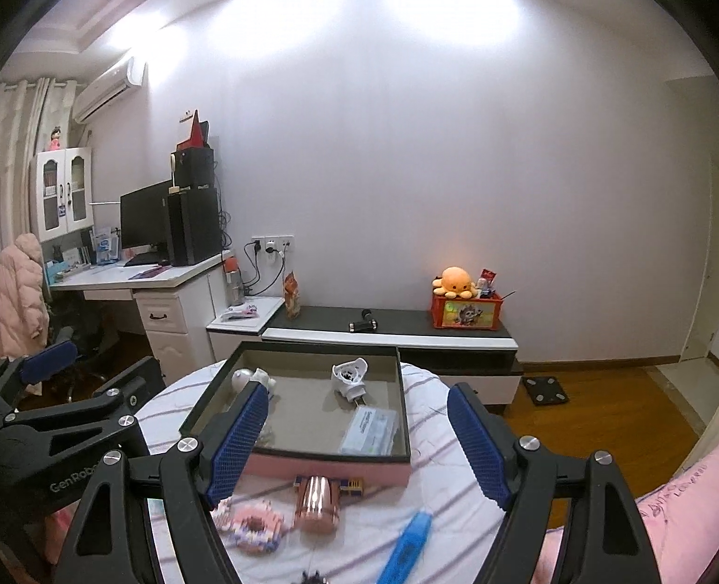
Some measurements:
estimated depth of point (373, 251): 1.5 m
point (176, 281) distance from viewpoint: 1.1 m
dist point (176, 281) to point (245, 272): 0.5 m
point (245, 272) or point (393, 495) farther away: point (245, 272)
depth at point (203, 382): 0.5 m
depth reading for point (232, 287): 1.5 m
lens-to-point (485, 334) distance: 1.3 m
